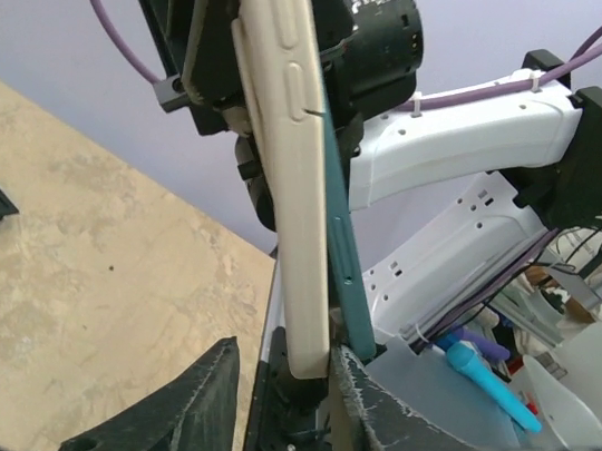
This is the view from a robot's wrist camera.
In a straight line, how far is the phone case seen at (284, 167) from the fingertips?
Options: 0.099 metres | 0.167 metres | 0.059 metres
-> 0.059 metres
